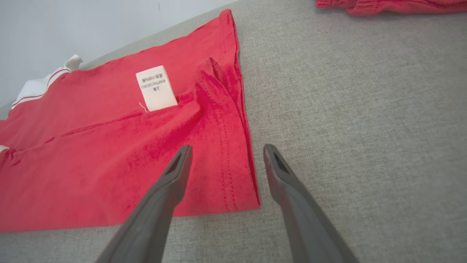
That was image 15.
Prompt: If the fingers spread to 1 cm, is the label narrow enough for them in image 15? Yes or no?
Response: no

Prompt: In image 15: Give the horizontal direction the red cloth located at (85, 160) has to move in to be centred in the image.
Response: right

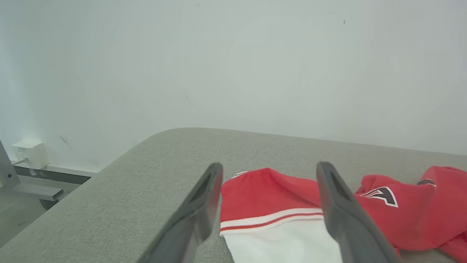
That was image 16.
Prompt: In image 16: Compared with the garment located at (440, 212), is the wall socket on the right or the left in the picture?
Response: left

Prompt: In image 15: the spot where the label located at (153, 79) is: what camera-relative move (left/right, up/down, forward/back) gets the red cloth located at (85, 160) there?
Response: 8.1 cm to the right, 7.1 cm up, 2.6 cm back

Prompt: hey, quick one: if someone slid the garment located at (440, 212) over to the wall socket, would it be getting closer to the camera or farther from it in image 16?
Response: farther

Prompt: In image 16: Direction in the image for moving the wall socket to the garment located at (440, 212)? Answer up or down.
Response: down

